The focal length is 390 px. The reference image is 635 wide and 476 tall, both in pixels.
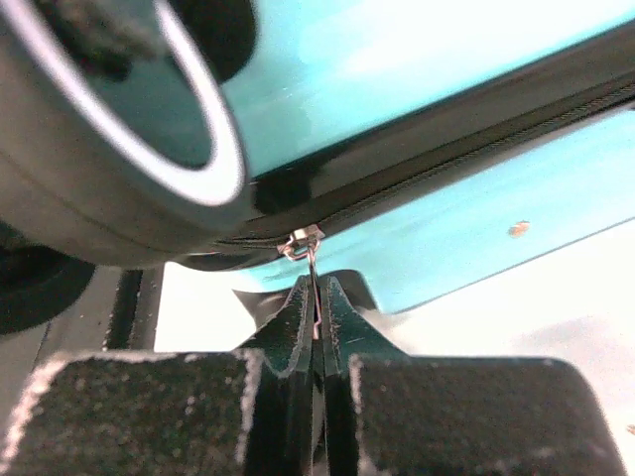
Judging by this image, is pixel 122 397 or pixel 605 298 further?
pixel 605 298

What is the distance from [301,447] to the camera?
7.0 cm

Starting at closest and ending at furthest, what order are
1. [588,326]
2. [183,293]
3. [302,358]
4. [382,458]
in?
[382,458] → [302,358] → [588,326] → [183,293]

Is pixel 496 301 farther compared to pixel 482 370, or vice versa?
pixel 496 301

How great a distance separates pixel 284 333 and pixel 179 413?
0.194 ft

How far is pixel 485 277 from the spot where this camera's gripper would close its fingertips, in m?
0.118

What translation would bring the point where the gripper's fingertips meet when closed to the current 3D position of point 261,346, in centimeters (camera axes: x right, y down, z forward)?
(-1.1, 0.5, -6.6)

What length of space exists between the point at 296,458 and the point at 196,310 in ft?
0.742

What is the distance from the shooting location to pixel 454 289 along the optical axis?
0.730 ft

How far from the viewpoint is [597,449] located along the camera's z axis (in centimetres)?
3.1

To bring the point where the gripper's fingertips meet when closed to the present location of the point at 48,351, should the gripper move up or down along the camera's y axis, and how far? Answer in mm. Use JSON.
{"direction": "down", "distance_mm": 68}

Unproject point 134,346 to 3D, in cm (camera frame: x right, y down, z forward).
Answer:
(-13.7, 7.7, 28.7)

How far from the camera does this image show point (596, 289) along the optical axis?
0.654ft

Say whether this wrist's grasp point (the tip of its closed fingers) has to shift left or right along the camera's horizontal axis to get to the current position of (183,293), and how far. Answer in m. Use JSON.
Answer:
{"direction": "left", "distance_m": 0.104}

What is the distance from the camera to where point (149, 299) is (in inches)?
12.17

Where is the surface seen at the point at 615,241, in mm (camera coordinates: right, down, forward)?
(159, 0, 209)

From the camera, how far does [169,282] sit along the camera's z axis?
12.28 inches

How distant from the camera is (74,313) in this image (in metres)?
0.315

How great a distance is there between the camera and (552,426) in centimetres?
3.2

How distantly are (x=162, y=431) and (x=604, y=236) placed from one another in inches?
9.71

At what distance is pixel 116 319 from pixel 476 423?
12.78 inches

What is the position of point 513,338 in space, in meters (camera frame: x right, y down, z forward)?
(0.098, 0.049, 0.198)

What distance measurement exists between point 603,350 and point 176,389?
0.693ft

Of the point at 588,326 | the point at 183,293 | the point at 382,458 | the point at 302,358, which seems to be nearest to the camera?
the point at 382,458

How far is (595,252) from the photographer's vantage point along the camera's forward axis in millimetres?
209
